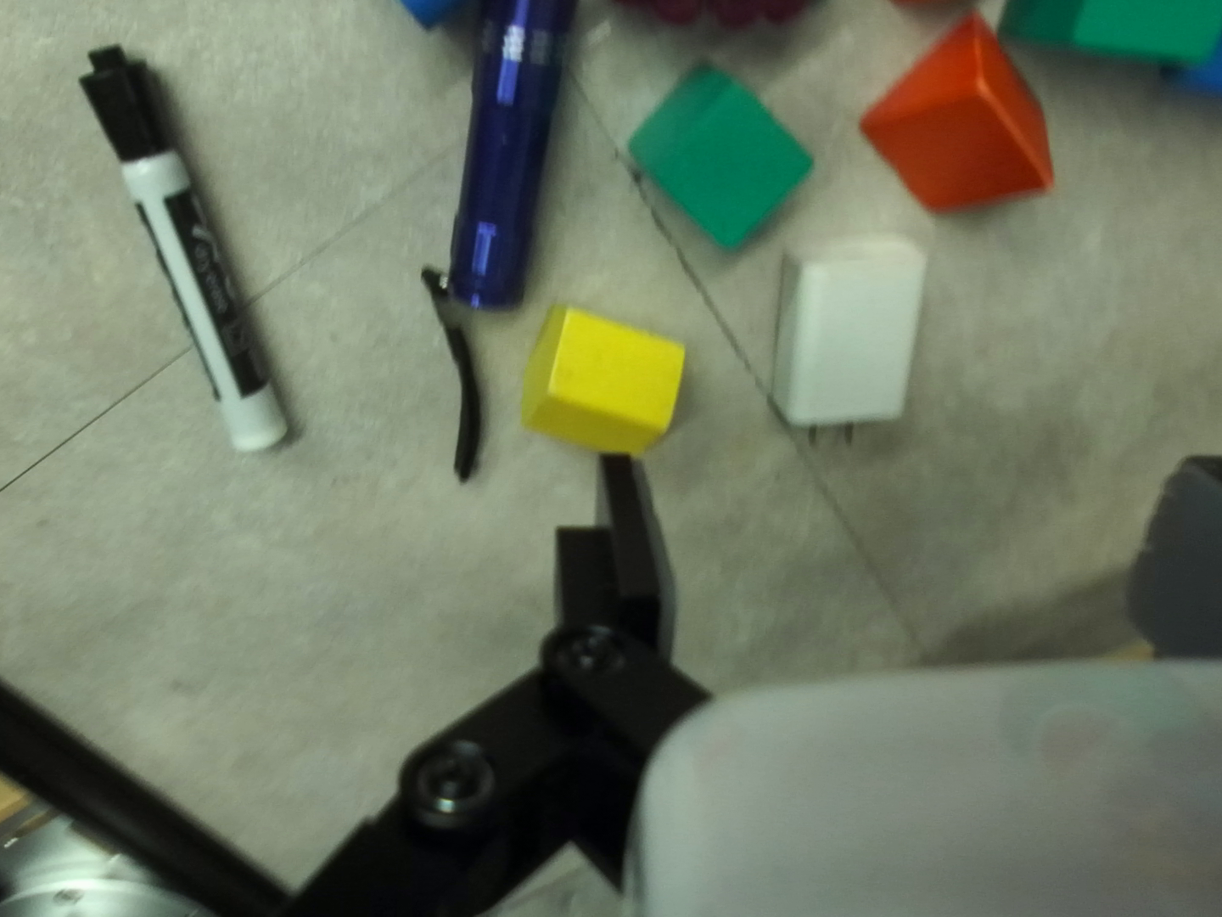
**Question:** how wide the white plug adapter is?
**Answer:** 0.043 m.

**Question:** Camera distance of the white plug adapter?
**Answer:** 0.283 m.

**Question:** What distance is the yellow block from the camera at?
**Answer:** 0.272 m.

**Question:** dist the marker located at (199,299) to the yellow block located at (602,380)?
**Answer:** 0.122 m.

